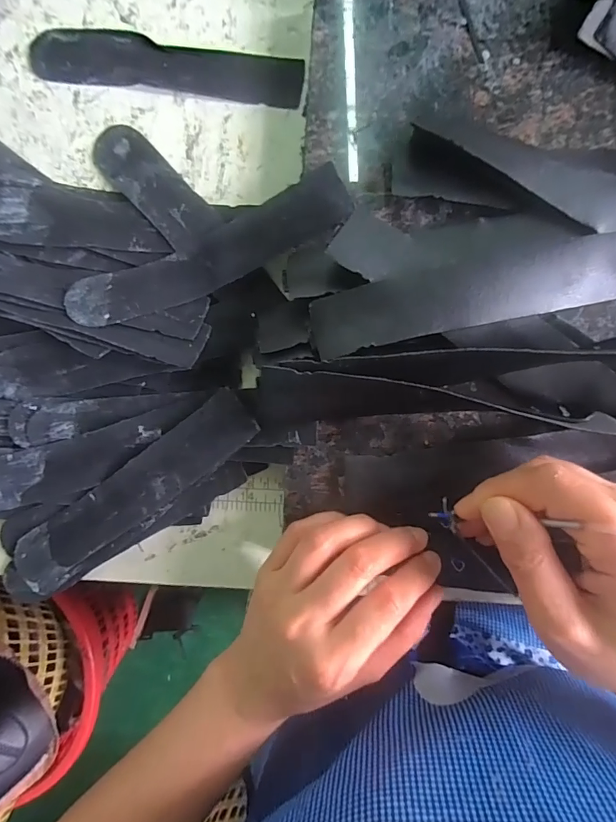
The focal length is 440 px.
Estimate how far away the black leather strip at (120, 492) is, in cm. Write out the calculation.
Edge pixels: (18, 578), (247, 410)
Real span ≈ 18.0 cm
Span in the image = √((247 − 18)² + (578 − 410)²) = 284 px
Distance from the camera = focal length × real span ÷ span in the image = 440 × 18.0 ÷ 284 = 27.9 cm
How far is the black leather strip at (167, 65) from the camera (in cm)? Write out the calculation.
Edge pixels: (29, 49), (303, 82)
Real span ≈ 18.3 cm
Span in the image = √((303 − 29)² + (82 − 49)²) = 276 px
Distance from the camera = focal length × real span ÷ span in the image = 440 × 18.3 ÷ 276 = 29.2 cm
